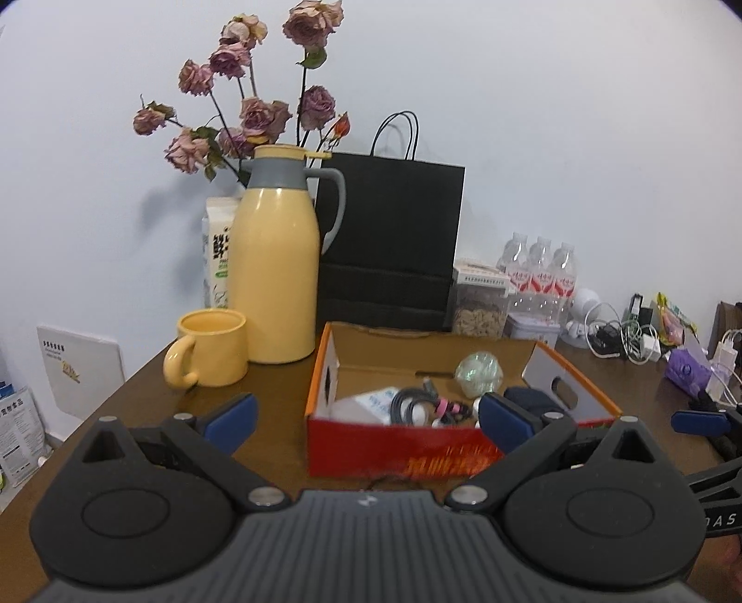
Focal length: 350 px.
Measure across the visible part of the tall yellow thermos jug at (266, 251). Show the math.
Real size ~ 13.2 cm
Opposite edges: (229, 243), (318, 263)
Size in pixels = sqrt((318 - 229)**2 + (263 - 243)**2) = 91 px
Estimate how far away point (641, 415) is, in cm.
41.2
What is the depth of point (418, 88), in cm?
60.9
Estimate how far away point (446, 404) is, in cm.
36.6
